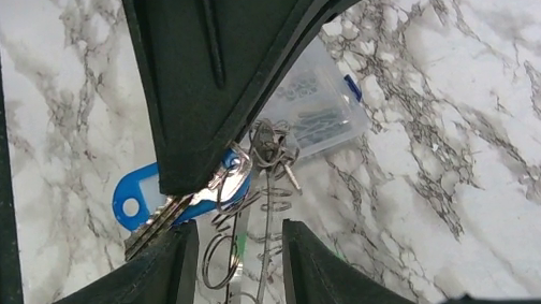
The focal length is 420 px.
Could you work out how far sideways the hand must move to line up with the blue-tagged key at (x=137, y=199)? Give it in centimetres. 3.3 centimetres to the left.
